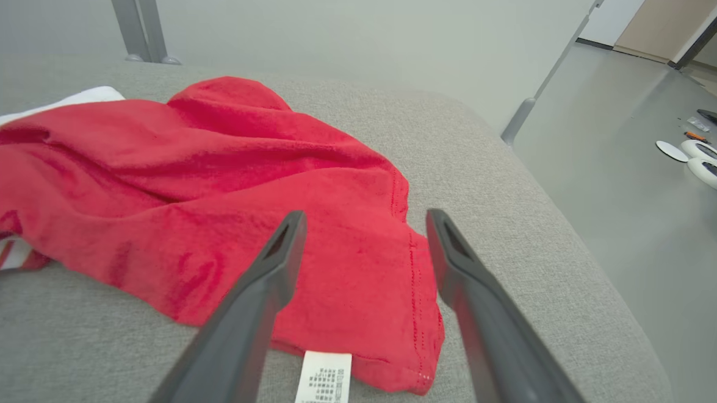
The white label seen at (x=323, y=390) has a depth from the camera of 146 millimetres.
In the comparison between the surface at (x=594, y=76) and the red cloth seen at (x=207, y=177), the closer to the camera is the red cloth seen at (x=207, y=177).
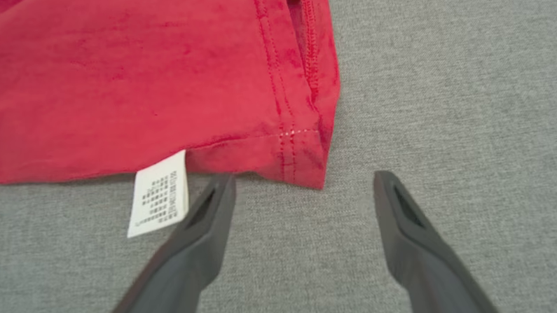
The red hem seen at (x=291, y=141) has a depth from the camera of 138 millimetres.
